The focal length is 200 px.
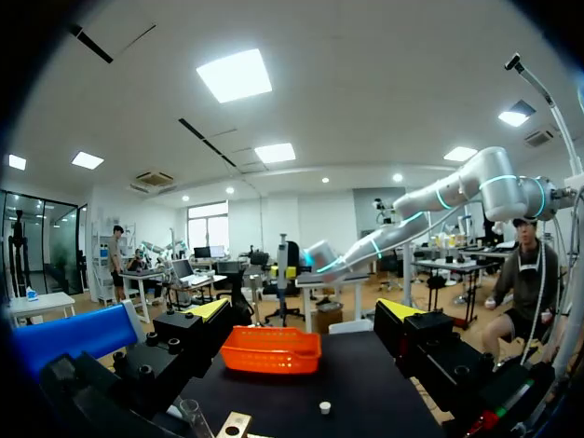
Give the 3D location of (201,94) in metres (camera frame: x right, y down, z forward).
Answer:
(-0.952, -1.303, 1.605)

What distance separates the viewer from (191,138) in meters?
2.390

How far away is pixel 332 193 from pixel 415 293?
3381 mm

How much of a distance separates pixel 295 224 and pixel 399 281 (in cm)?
302.3

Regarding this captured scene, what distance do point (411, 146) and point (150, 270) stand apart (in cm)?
506.5

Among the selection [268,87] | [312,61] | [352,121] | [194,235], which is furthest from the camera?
[194,235]

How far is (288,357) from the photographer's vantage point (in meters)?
0.412

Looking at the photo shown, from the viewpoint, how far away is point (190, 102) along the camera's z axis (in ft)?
5.517

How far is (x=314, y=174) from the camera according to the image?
13.980ft

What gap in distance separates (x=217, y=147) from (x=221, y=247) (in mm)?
3369

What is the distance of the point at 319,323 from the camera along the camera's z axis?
7.028 feet

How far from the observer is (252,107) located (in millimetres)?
2008

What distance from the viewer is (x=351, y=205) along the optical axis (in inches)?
207.34

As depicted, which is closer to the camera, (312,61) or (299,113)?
(312,61)

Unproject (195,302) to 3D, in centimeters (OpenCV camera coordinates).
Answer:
(-149.6, 124.5, 256.8)

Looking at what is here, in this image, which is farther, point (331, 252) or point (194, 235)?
point (194, 235)

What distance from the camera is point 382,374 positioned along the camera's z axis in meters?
0.354
